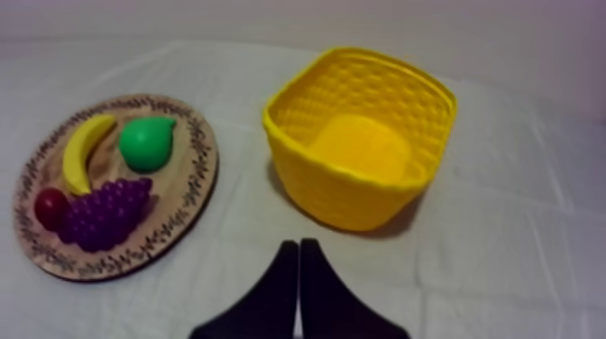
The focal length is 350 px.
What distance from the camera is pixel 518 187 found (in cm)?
45.8

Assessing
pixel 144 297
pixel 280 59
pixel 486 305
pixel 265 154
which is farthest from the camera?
pixel 280 59

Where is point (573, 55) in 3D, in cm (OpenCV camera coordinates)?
(53.4, -23.7, 54.4)

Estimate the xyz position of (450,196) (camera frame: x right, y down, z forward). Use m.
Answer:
(0.180, 0.033, 0.436)

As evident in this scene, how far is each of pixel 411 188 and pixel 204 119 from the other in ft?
0.981

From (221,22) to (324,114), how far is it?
1.054 ft

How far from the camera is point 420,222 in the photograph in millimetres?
405

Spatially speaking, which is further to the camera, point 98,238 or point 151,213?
point 151,213

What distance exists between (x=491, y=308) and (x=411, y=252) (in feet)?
0.379

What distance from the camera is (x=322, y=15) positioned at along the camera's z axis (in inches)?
23.61

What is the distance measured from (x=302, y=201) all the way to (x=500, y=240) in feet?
0.839

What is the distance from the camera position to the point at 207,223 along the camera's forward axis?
377 mm

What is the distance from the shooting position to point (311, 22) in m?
0.611

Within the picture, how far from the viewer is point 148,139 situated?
39.4 centimetres

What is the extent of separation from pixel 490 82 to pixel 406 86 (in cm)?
30.2

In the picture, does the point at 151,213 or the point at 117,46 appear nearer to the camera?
the point at 151,213

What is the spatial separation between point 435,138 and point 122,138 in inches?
15.34

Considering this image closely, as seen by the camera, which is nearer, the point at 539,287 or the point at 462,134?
the point at 539,287

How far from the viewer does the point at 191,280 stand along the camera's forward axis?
331mm

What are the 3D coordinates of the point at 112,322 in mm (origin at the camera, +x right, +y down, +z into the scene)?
(-202, 152, 286)

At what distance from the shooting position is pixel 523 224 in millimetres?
412

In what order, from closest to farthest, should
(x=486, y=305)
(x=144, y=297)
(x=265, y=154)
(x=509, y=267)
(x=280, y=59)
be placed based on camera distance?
1. (x=144, y=297)
2. (x=486, y=305)
3. (x=509, y=267)
4. (x=265, y=154)
5. (x=280, y=59)

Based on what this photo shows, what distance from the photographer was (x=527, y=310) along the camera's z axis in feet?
1.085
